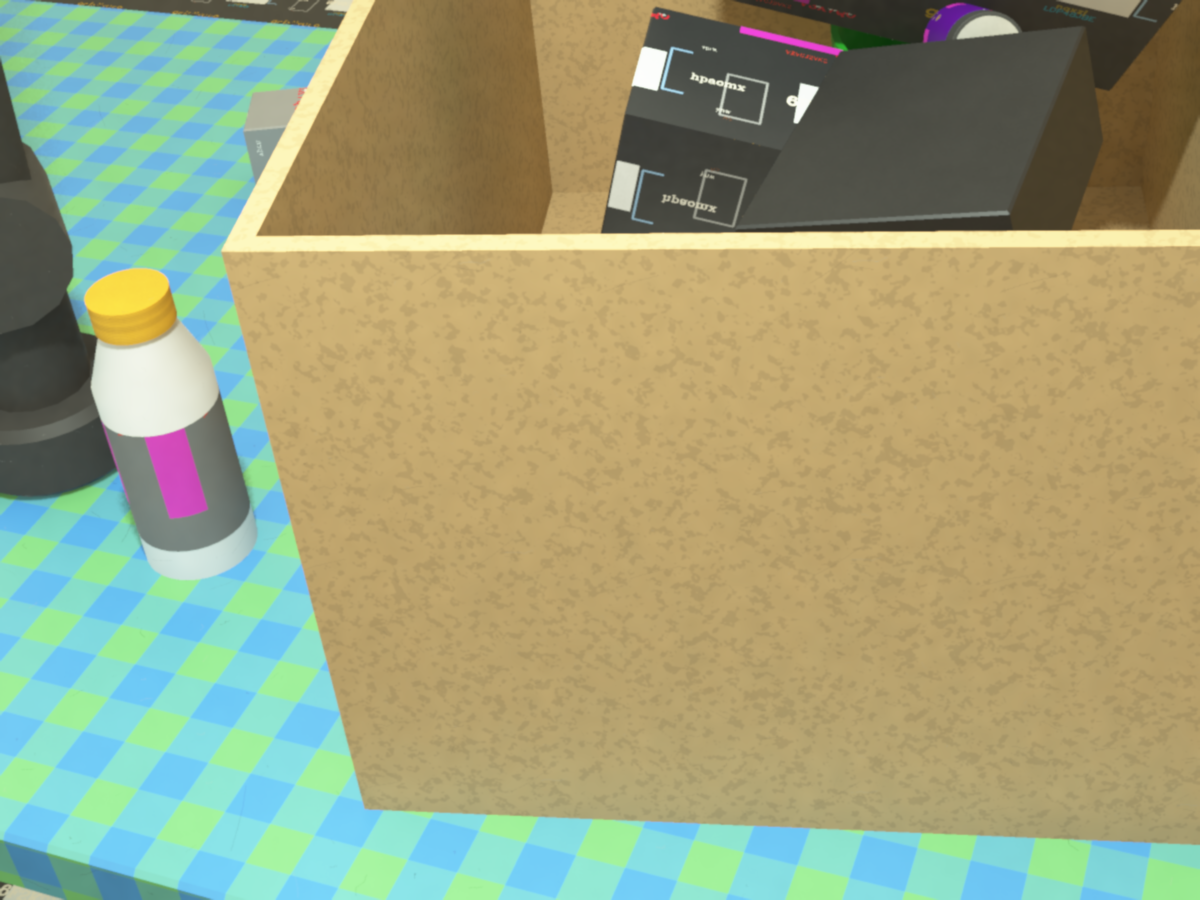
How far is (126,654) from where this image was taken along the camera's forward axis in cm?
66.1

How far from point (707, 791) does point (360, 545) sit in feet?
0.46

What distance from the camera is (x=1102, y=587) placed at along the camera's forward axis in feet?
1.61

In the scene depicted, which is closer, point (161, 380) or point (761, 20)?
point (161, 380)

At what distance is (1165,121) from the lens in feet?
2.56

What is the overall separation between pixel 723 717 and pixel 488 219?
0.28m

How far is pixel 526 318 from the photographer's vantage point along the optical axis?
0.46 m

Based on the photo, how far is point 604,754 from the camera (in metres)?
0.56

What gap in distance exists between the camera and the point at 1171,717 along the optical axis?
0.52 meters

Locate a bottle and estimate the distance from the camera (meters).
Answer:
(167, 429), 0.646 meters

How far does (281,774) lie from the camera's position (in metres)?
0.61

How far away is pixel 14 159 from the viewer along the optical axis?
26.50 inches

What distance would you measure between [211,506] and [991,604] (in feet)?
1.02

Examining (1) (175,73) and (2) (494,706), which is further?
(1) (175,73)

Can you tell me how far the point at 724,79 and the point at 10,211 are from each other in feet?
0.89

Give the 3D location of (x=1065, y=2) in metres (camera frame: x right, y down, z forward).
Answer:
(0.166, -0.160, 0.635)

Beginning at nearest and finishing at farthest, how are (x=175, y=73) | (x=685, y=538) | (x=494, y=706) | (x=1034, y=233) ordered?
(x=1034, y=233) → (x=685, y=538) → (x=494, y=706) → (x=175, y=73)

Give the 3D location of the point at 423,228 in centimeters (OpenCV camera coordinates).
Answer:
(-6.3, -7.9, 63.4)
